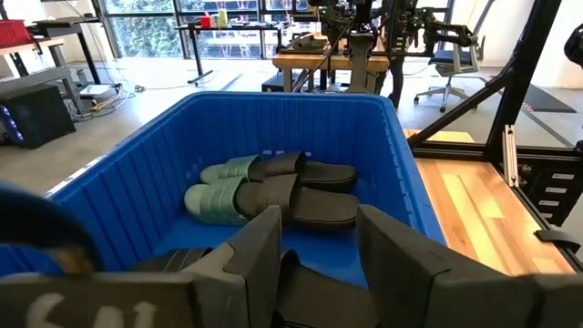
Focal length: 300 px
Estimate depth: point (208, 282). Tell me briefly. Depth: 3.8 centimetres.
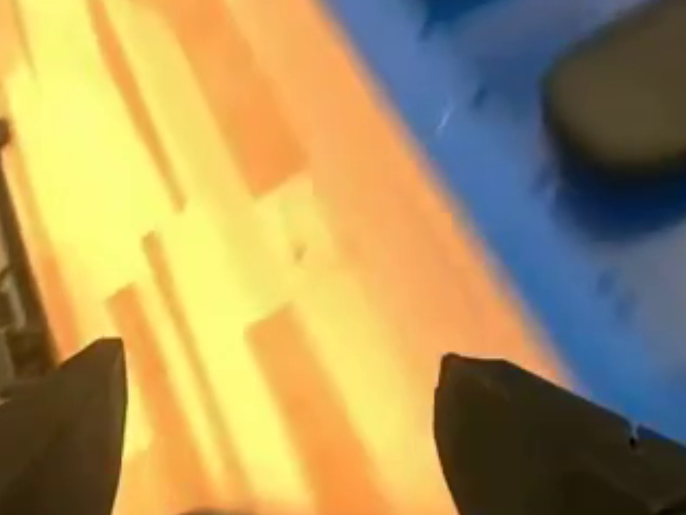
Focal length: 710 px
Estimate depth: point (183, 250). Tell me briefly. Depth: 47.7 centimetres.
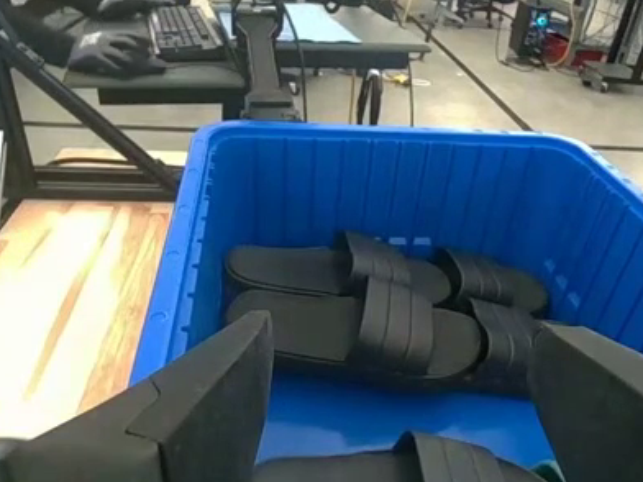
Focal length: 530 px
Estimate depth: point (556, 374). Tell me briefly. Depth: 8.9 centimetres.
